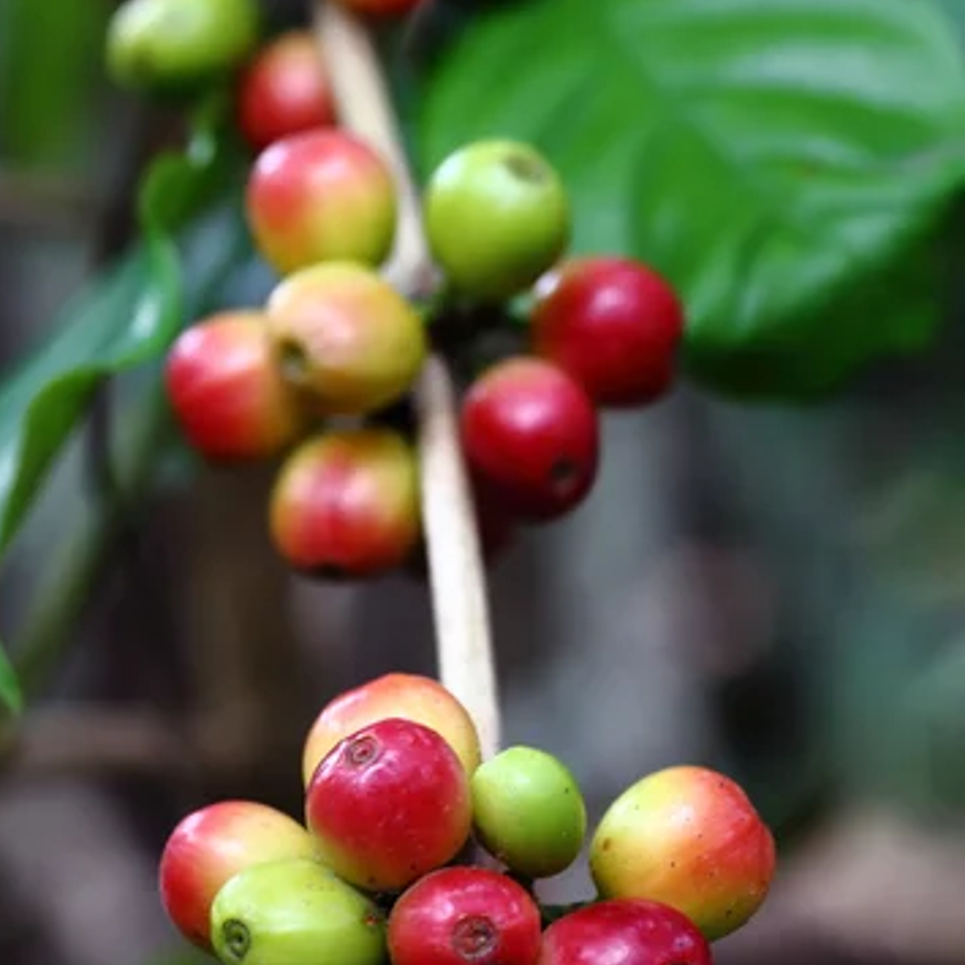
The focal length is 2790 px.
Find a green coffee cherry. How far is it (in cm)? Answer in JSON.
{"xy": [297, 936], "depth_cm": 22.7}
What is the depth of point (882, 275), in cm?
32.4
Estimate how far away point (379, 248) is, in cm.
30.1
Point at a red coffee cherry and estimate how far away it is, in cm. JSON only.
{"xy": [686, 849], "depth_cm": 23.6}
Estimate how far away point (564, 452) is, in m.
0.285
